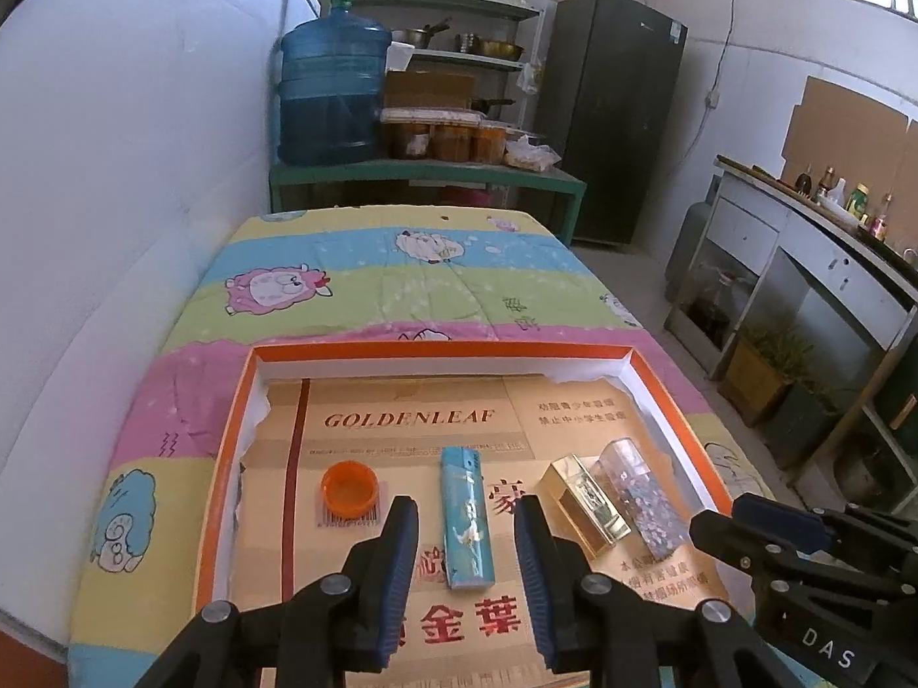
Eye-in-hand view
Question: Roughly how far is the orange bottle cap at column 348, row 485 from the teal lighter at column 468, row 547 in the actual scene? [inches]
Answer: They're about 2.8in apart.

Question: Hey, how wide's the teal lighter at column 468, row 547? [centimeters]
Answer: 2.2cm or so.

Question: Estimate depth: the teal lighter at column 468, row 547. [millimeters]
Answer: It's roughly 192mm from the lens.

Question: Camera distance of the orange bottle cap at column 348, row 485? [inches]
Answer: 8.1in or so.

